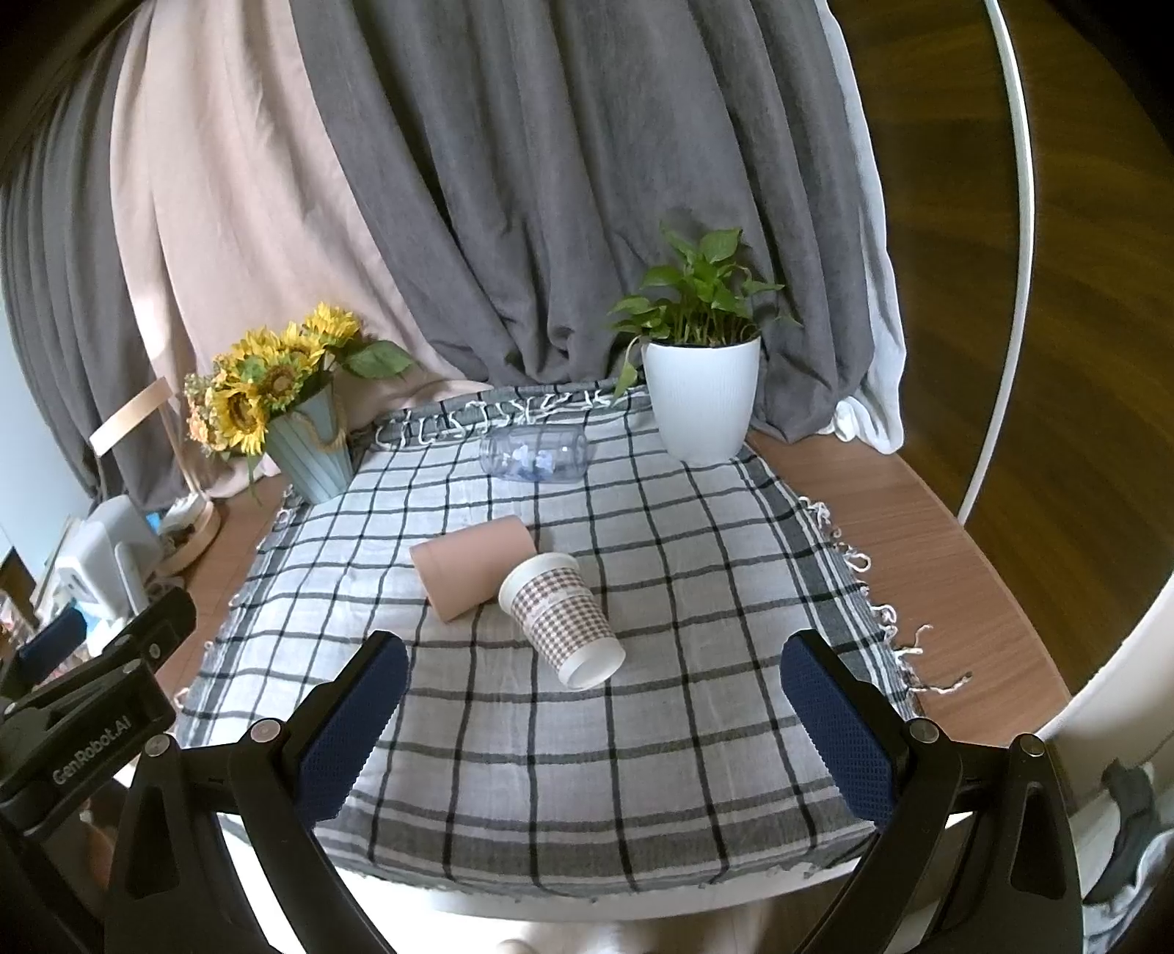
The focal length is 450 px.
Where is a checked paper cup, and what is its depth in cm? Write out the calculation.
Location: (544, 594)
Opposite edges: (522, 563), (611, 674)
Apparent span = √((611 − 522)² + (674 − 563)²) = 142 px
True span ≈ 10.8 cm
Depth = focal length × true span ÷ apparent span = 450 × 10.8 ÷ 142 = 34.2 cm
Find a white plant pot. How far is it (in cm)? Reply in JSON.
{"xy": [698, 389], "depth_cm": 46.7}
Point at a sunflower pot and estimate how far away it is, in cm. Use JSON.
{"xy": [307, 439], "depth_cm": 52.7}
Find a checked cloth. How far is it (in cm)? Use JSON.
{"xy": [499, 780], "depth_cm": 27.1}
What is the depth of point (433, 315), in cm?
63.8
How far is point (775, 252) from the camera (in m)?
0.47
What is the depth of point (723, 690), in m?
0.31
